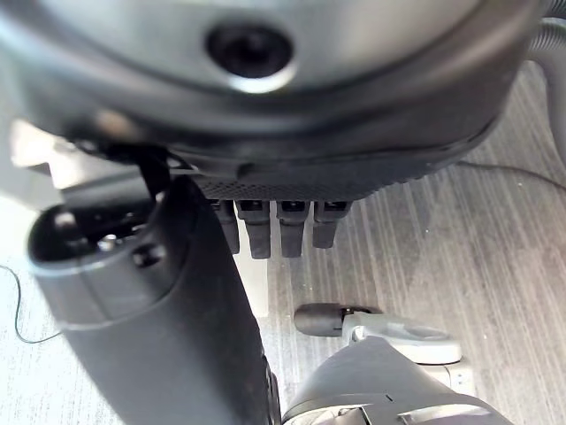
Order point (411, 144) and point (272, 274) by distance to the camera: which is closest? Reply in plain English.
Of point (411, 144) and point (272, 274), the lower depth value goes to point (411, 144).
Who's farther from the camera here, point (289, 236) or point (44, 324)? Reply in plain English.
Depth comparison of point (289, 236) and point (44, 324): the farther is point (44, 324).
Which of point (132, 47) and point (317, 240) is the camera farther from? Reply in plain English.
Given point (132, 47) and point (317, 240), the farther one from the lens is point (317, 240).
Point (309, 274) — depth? Reply in plain English.
Point (309, 274) has a depth from the camera of 602 millimeters.
Distance, point (272, 274) to point (132, 47)? Reply in plain English.
distance from point (272, 274) to point (132, 47) is roughly 573 millimeters
